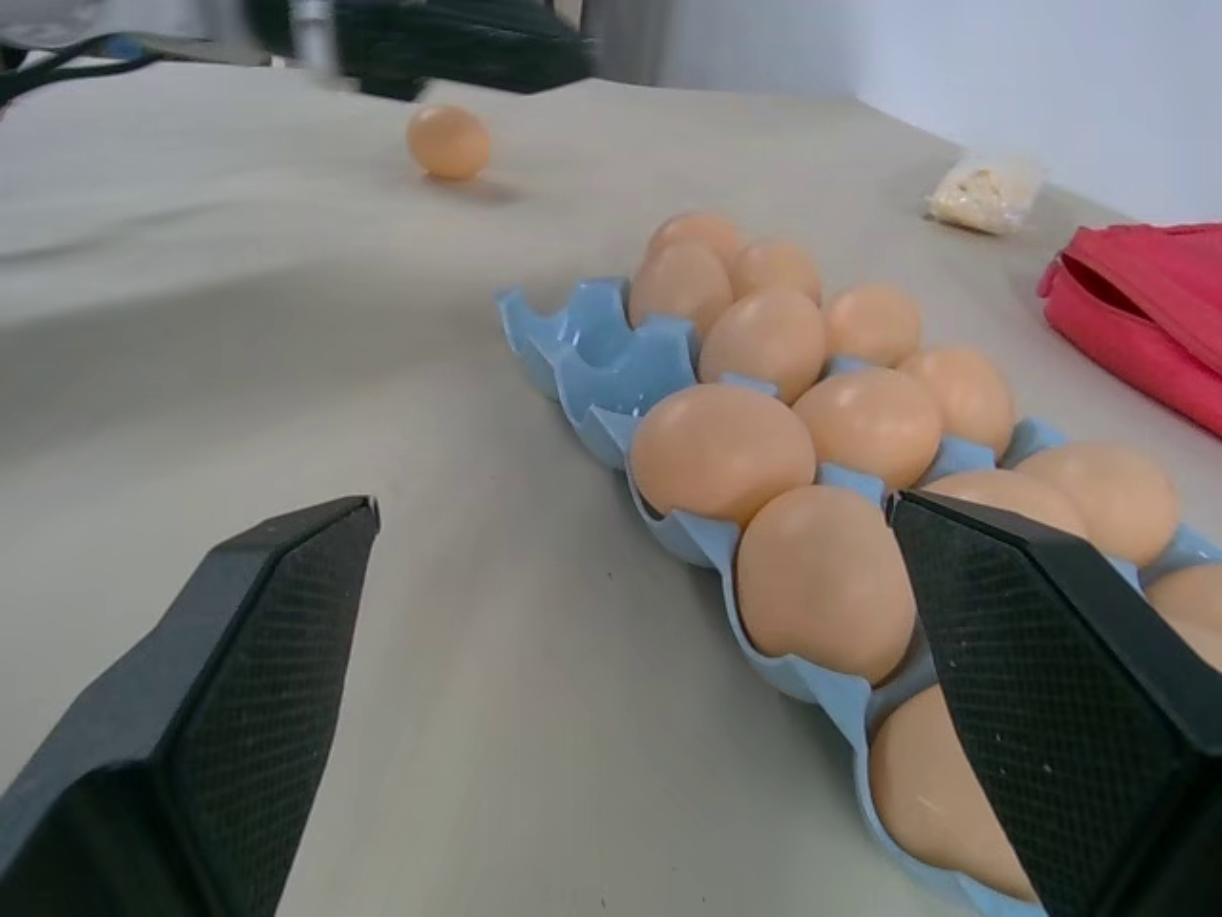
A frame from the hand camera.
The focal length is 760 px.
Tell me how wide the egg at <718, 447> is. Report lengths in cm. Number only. 4.8
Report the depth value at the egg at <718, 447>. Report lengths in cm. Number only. 19.4
